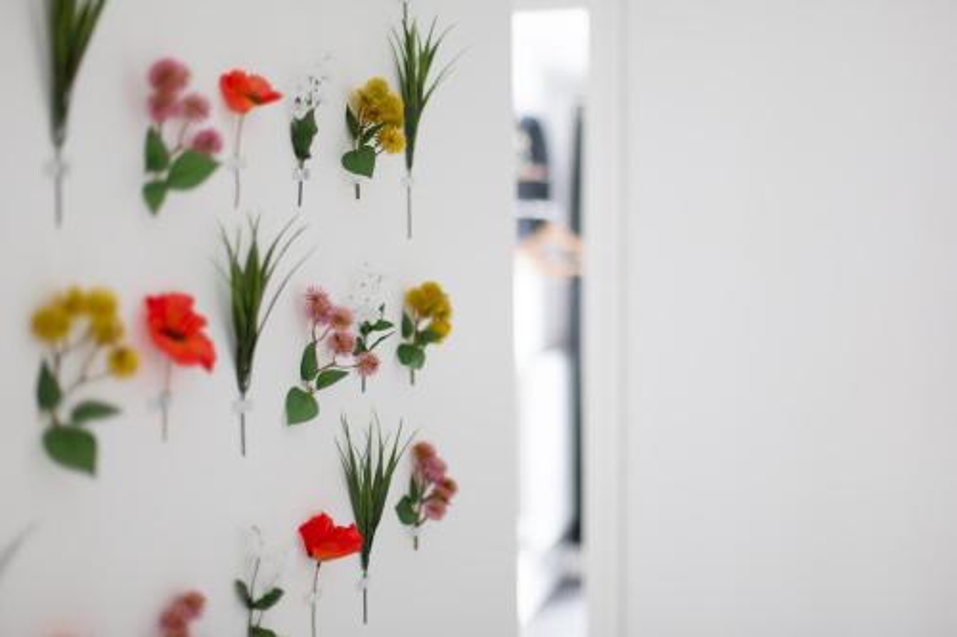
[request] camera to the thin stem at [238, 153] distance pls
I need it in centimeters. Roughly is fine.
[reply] 152 centimeters
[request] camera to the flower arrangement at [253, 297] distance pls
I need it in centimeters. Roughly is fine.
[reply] 152 centimeters
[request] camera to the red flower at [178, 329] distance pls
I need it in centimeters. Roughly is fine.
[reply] 140 centimeters
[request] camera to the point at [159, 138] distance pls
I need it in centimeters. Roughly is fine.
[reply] 140 centimeters
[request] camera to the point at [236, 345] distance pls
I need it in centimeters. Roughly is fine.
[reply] 151 centimeters
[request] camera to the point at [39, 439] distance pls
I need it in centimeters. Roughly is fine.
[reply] 132 centimeters
